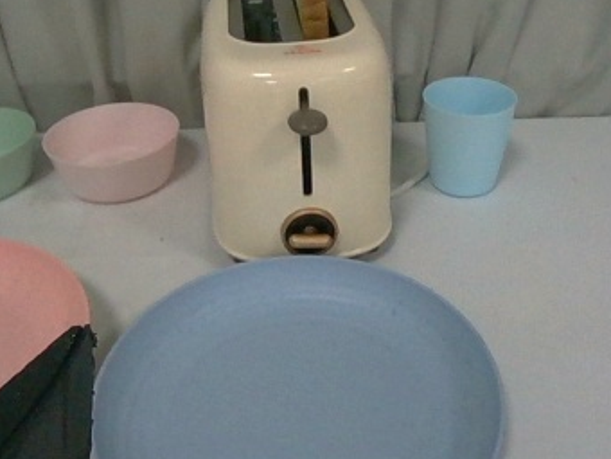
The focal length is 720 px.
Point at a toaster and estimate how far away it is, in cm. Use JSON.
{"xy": [295, 110], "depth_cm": 45.5}
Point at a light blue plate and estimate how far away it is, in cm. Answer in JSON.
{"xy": [301, 407], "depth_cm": 41.0}
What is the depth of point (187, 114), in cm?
70.0
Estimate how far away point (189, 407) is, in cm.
41.0
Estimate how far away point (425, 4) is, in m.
0.65
